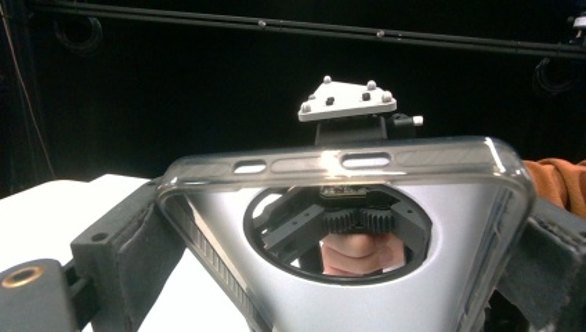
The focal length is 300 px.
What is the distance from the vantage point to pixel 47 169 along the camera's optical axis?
1.243m

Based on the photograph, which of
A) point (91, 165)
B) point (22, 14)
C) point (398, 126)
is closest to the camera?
point (398, 126)

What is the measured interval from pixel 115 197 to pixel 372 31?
990mm

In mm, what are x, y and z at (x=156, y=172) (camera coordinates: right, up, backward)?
(-643, -29, -1406)

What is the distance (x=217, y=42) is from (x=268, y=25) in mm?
218

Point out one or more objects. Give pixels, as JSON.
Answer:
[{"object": "case", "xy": [332, 296]}]

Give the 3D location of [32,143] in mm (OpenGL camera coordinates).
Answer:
(-1032, 90, -1174)

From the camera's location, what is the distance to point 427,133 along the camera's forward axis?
47.93 inches

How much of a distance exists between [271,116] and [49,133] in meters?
0.915

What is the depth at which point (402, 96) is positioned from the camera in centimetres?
118.1

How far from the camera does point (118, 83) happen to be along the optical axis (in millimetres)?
1282

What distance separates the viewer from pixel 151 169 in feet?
4.603

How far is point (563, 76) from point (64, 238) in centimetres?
158.3

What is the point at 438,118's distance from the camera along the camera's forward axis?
1.198 m

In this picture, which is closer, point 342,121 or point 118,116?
point 342,121

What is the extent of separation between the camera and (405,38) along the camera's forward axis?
1.077 m

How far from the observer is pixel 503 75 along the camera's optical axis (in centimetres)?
112.8
